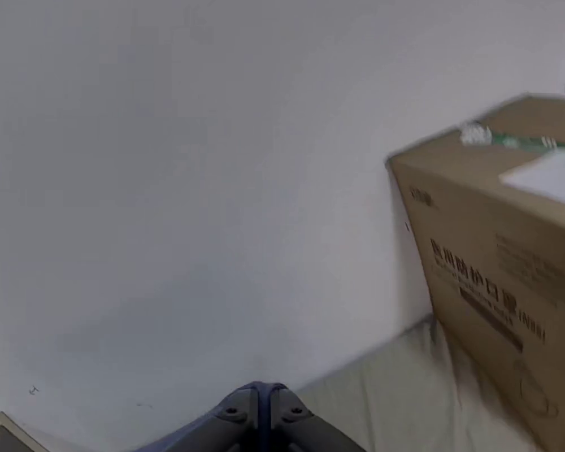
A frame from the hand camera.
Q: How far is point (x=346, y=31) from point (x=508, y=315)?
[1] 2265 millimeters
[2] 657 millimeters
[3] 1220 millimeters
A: 2
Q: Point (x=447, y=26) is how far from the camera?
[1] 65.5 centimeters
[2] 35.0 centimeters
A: 1
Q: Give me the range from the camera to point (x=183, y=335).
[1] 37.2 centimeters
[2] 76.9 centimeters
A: 2
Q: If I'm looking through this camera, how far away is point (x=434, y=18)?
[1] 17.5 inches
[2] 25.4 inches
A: 2
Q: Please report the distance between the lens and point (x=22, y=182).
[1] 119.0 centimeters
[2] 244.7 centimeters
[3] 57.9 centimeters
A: 3
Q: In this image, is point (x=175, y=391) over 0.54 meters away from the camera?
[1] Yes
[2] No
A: 1
